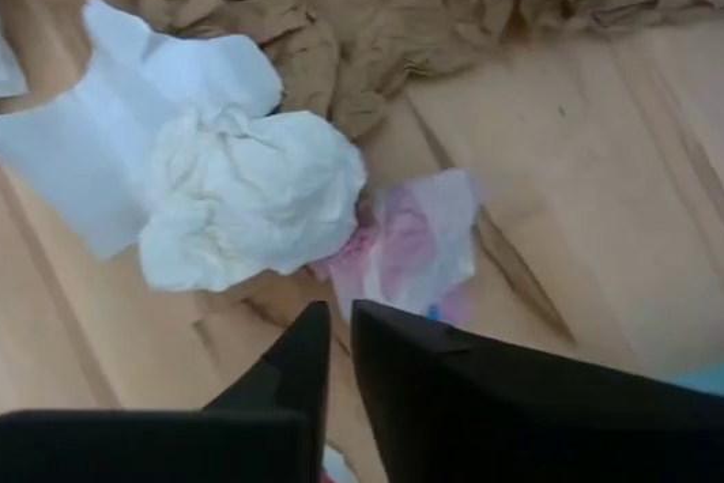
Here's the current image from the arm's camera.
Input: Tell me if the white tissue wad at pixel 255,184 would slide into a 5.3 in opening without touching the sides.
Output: yes
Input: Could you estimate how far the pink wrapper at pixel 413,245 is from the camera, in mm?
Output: ~139 mm
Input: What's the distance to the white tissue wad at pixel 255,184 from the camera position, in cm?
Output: ~12.2 cm
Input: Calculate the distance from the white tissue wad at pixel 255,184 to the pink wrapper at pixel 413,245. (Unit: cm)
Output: ~5.4 cm
